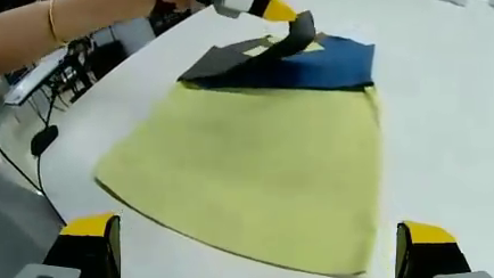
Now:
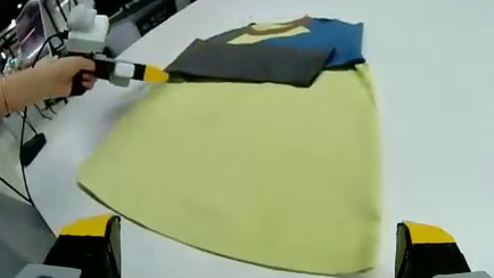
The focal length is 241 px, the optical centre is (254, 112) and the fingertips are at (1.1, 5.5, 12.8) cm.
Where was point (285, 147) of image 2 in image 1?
[295, 158]
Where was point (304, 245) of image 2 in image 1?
[307, 248]
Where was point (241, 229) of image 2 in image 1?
[249, 230]
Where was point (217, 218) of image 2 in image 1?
[228, 218]
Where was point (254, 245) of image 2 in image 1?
[259, 244]
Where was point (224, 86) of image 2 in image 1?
[239, 95]
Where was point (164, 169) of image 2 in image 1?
[180, 170]
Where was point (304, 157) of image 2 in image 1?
[312, 169]
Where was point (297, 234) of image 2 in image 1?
[302, 238]
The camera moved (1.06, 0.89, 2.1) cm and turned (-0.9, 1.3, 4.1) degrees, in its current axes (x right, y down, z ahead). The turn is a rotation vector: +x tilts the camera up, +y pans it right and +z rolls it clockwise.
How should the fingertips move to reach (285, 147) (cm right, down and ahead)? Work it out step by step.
In image 1: (295, 158)
Lens distortion: small
Without the rotation = (295, 158) rotated by (0.9, -1.3, -4.1) degrees = (292, 151)
Parallax in x = 292 - 285 = 7 px, too small to triangulate
Estimated depth ≈ 22.1 cm
Right of the camera = (x - centre x) · depth / focal length = (285 - 254) · 22.1 / 241 = 2.8 cm
Down from the camera = (y - centre y) · depth / focal length = (147 - 112) · 22.1 / 241 = 3.2 cm
Offset = (right, down, depth) - fingertips = (2.8, 3.2, 22.1) - (1.1, 5.5, 12.8) = (1.7, -2.3, 9.3) cm
Is that point where the fingertips would close? no
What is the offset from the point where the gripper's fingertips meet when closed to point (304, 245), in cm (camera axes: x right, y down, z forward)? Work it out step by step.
In image 1: (307, 248)
Lens distortion: too large to triangulate
Estimated depth ≈ 14.5 cm
Right of the camera ≈ 3.4 cm
Down from the camera ≈ 9.2 cm
Offset = (right, down, depth) - fingertips = (3.4, 9.2, 14.5) - (1.1, 5.5, 12.8) = (2.3, 3.7, 1.7) cm
Is that point where the fingertips would close? no
